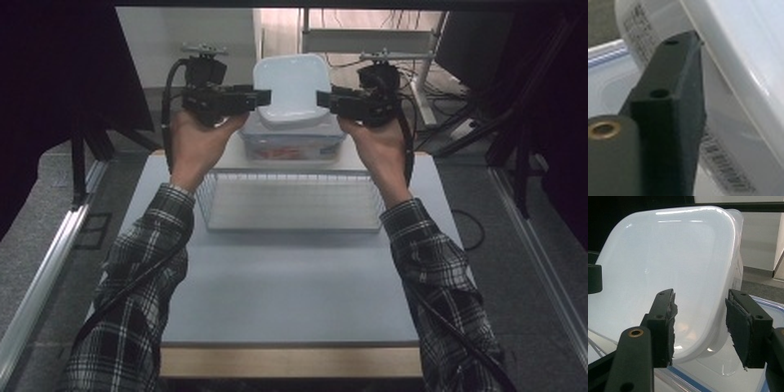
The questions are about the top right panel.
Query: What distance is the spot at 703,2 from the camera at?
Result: Its depth is about 0.115m.
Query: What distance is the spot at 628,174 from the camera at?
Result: Its depth is about 0.067m.
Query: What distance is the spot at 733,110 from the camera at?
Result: Its depth is about 0.126m.
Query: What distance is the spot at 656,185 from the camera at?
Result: Its depth is about 0.087m.
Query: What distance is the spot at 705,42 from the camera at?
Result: Its depth is about 0.118m.
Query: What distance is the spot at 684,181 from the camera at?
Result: Its depth is about 0.086m.
